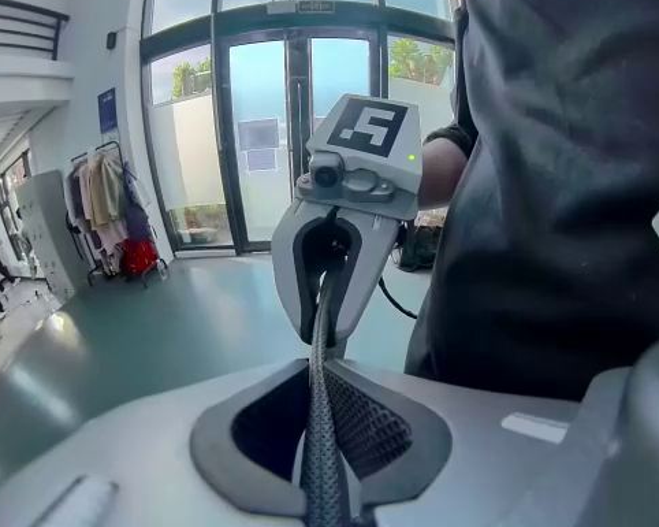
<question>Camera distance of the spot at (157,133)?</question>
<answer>1.38 m</answer>
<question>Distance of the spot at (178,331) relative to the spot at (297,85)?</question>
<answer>2.09 m</answer>
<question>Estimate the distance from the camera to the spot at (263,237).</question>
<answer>2.04 m</answer>
